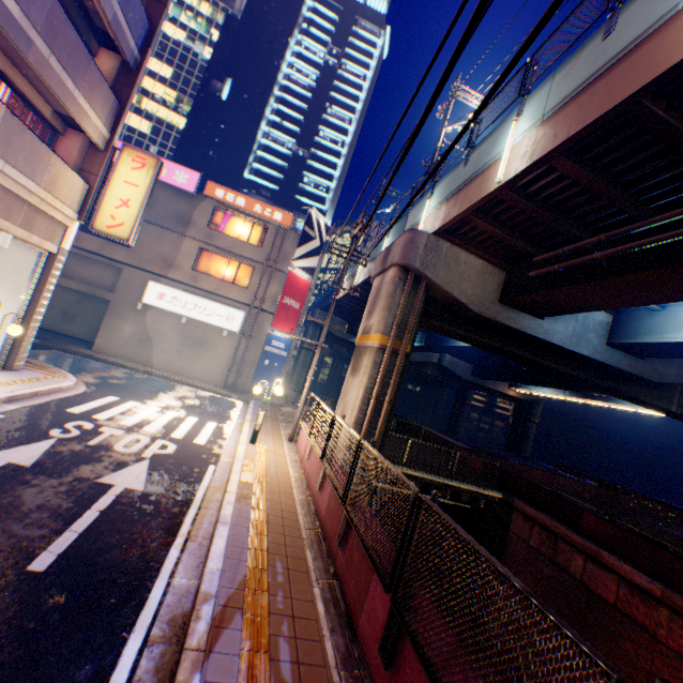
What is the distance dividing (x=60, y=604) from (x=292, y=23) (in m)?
71.1

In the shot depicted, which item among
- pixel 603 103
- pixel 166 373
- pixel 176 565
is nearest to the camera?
pixel 176 565

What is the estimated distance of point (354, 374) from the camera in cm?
1423

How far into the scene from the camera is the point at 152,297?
21627mm

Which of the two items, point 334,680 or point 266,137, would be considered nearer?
point 334,680

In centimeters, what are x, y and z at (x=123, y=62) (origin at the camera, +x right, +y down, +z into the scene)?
(-794, -1016, 1250)

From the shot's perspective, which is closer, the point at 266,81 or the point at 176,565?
the point at 176,565

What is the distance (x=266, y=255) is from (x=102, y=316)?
43.2 ft

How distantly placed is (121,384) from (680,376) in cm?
2522

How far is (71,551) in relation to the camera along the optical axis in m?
4.76

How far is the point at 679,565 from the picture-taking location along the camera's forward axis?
9887 millimetres

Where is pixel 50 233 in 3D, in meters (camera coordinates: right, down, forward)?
(-9.58, -3.54, 11.30)

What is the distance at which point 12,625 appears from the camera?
353 centimetres

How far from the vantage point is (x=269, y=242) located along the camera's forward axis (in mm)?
23519

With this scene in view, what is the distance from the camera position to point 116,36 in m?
11.0

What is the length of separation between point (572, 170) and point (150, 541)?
37.0 ft

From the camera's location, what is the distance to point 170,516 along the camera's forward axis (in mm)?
6370

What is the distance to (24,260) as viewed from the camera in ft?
38.2

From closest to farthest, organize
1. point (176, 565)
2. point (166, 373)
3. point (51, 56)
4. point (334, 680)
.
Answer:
point (334, 680), point (176, 565), point (51, 56), point (166, 373)

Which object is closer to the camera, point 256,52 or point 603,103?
point 603,103

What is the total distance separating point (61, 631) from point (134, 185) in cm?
1320

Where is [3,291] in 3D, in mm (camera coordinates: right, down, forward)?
(-11330, -1665, 11494)

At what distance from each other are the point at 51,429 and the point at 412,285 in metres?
11.9
